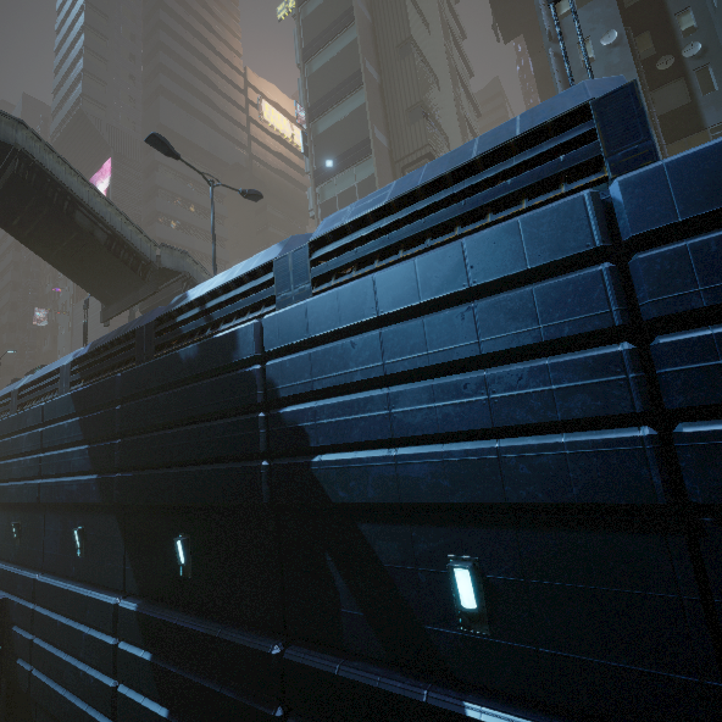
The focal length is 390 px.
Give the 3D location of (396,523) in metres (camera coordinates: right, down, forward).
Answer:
(0.53, 2.44, 5.84)

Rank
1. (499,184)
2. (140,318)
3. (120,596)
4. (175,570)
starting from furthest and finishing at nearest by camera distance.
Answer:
(140,318)
(120,596)
(175,570)
(499,184)

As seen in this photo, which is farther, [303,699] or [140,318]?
[140,318]

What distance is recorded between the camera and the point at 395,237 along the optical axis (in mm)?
6655

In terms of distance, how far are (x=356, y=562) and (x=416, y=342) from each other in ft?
11.9

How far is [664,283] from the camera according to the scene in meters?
4.12

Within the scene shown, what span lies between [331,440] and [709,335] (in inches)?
195

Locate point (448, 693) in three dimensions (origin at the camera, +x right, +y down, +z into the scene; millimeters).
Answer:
(1140, 4360, 5096)

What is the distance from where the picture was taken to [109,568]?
10.7 meters

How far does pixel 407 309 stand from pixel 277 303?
11.1 ft

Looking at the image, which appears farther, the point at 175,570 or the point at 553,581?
the point at 175,570

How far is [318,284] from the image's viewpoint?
307 inches

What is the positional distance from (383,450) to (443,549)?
157 cm

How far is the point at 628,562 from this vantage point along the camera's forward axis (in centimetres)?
421

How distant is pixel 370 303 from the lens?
6277 millimetres

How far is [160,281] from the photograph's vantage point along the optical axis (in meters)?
19.5

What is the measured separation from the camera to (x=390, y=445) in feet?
19.8

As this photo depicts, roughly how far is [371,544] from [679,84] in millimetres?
23300

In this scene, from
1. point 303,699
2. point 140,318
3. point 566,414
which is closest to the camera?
point 566,414

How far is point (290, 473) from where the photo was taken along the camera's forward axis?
689 cm

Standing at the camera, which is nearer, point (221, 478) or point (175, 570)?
point (221, 478)

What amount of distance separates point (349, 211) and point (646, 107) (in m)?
16.8

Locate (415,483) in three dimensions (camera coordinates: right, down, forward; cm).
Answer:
(76, 173, 550)
